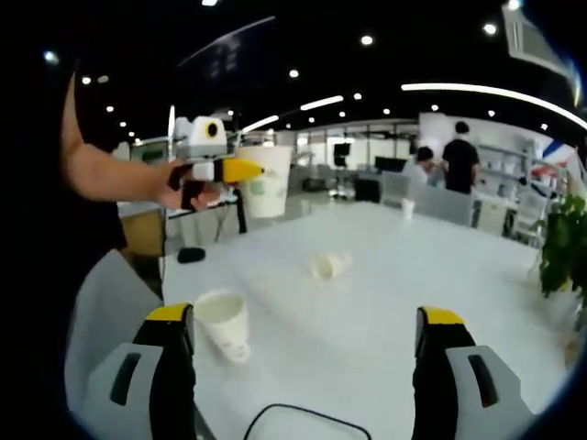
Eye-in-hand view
pixel 393,337 depth value (millimeters):
268
pixel 239,211 depth (from camera) (millimeters):
869
pixel 398,218 depth from viewpoint (millimeters):
921
camera range to pixel 356,148 (millimeters):
5576
pixel 427,113 distance from viewpoint (millimeters):
3675
pixel 344,270 camera distance (millimeters):
490
estimated depth of pixel 168,150 (millimeters):
4600
